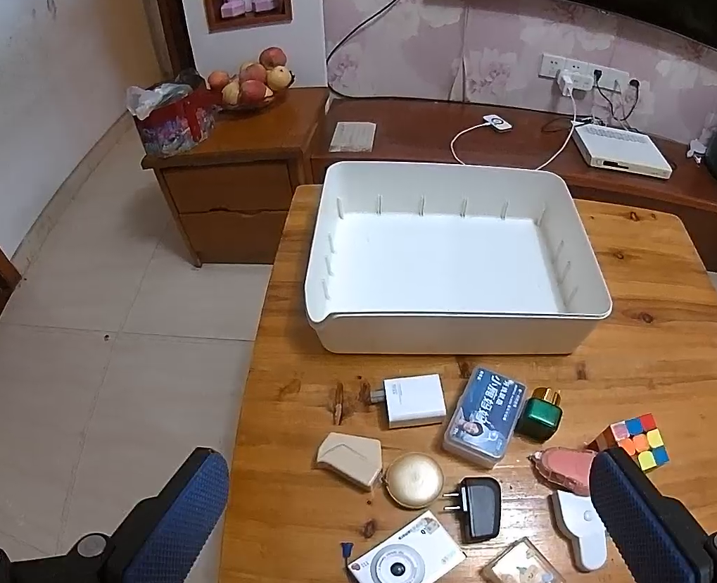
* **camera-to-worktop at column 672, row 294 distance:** 0.484 m
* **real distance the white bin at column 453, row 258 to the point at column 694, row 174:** 1.287 m
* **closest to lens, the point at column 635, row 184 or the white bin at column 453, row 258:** the white bin at column 453, row 258
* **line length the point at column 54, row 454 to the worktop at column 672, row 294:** 1.546 m
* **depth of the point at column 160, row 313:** 1.319 m
